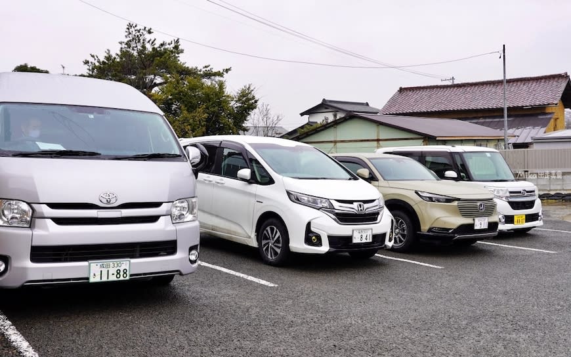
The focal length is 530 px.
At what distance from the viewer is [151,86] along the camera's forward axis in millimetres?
31516

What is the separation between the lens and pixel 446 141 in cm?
1881

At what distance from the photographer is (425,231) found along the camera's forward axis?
7.89 metres

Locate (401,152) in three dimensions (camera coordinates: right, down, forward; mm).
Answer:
(2393, -535, 10859)

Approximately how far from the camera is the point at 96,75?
3228 cm

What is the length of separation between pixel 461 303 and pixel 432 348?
1454 millimetres

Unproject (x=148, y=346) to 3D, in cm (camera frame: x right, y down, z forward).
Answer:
(-100, 123, 383)

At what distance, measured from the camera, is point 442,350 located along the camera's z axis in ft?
12.9

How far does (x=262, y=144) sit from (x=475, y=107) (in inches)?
976

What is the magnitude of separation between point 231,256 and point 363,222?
6.69 feet

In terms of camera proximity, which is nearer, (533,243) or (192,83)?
(533,243)

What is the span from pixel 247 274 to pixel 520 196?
5.92 metres

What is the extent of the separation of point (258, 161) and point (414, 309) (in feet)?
10.1

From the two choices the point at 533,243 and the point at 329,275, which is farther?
the point at 533,243

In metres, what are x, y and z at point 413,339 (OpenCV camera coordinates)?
(1.01, 1.27, 4.14)

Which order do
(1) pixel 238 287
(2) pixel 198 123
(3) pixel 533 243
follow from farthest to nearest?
(2) pixel 198 123 > (3) pixel 533 243 > (1) pixel 238 287

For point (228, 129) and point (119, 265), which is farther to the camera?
point (228, 129)

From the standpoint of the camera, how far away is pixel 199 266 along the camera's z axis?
6.71m

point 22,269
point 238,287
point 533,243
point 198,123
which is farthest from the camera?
point 198,123

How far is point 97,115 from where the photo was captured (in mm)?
5176

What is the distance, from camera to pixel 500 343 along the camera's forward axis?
161 inches

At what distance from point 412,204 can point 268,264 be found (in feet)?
8.50

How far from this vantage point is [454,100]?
31125 millimetres
